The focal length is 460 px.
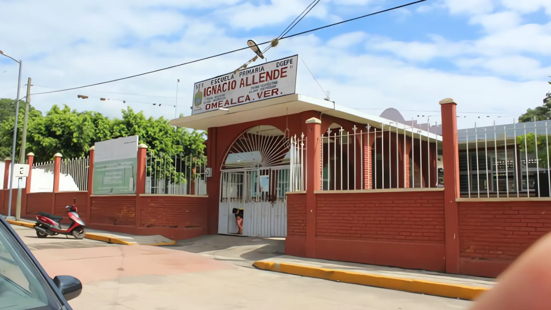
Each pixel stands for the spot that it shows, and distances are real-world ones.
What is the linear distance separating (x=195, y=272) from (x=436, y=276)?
422 cm

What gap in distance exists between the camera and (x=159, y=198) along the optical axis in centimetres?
1384

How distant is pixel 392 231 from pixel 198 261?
13.4 feet

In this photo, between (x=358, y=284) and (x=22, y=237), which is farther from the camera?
(x=22, y=237)

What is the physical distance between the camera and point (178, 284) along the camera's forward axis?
7242 mm

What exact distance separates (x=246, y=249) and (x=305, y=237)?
209 centimetres

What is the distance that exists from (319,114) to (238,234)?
4528mm

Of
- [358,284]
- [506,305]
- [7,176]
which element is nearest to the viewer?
[506,305]

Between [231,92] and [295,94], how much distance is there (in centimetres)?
269

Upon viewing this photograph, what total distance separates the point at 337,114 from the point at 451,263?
17.9 ft

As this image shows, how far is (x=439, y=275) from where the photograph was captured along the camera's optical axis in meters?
7.84

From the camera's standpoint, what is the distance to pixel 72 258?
9.37 meters

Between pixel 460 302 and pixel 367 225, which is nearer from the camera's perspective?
pixel 460 302

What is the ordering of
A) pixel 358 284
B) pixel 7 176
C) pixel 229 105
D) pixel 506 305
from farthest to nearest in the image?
pixel 7 176 → pixel 229 105 → pixel 358 284 → pixel 506 305

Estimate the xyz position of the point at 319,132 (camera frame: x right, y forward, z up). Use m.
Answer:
(0.99, 10.29, 0.50)

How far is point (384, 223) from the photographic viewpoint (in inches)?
351

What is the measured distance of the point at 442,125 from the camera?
329 inches

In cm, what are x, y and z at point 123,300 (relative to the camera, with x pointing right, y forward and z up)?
(-197, 597, -189)

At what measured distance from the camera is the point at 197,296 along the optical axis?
6.39 metres

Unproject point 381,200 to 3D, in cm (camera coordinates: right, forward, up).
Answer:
(207, 898, -89)

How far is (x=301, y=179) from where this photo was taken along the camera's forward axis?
10570 millimetres

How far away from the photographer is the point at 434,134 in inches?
655
